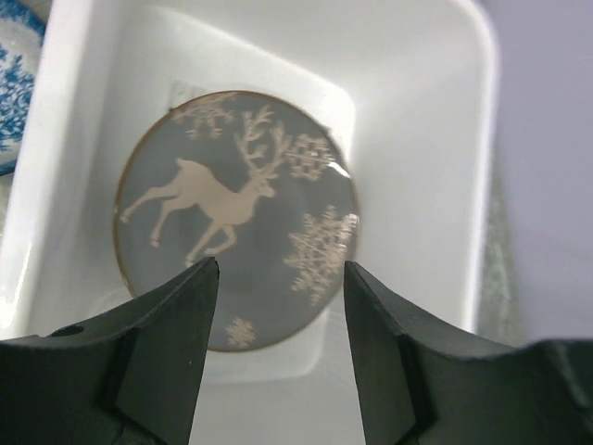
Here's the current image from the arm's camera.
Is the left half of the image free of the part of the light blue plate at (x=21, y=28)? No
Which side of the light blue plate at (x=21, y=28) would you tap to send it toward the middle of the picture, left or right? Left
